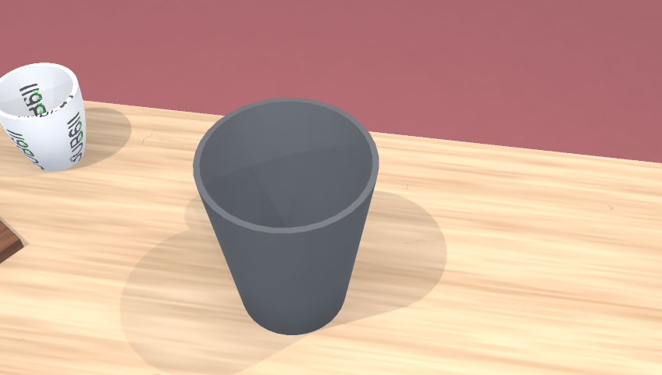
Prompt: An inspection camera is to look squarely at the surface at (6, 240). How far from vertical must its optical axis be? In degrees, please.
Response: 1°

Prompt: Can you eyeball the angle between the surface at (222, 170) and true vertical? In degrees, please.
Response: 7°

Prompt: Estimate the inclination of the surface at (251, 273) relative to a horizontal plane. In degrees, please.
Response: 83°

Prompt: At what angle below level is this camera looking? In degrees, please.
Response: 49°

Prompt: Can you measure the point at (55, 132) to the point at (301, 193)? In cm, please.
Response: 16.1 centimetres

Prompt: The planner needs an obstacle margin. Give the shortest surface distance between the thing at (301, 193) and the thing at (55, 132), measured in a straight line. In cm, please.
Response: 13.0 centimetres

